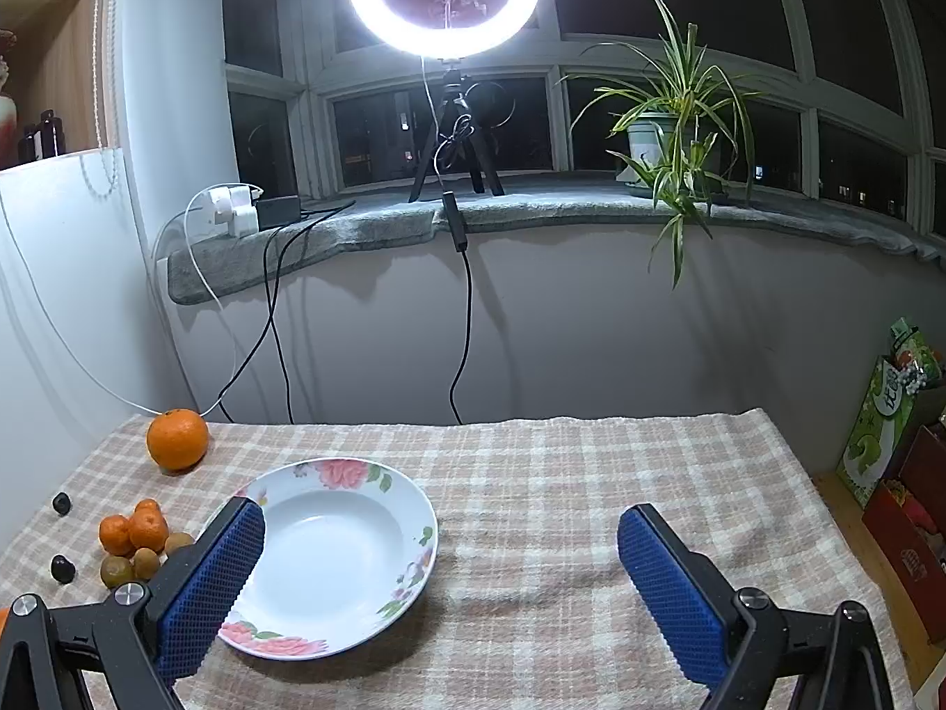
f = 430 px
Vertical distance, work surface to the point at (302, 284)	117 mm.
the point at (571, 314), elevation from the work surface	55 mm.
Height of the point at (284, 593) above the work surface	0 mm.
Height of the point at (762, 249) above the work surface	148 mm.
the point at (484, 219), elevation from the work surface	178 mm.
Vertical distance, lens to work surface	240 mm.
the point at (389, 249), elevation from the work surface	150 mm.
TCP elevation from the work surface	147 mm.
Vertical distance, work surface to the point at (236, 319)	79 mm.
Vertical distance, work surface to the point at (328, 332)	46 mm.
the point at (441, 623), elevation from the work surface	0 mm.
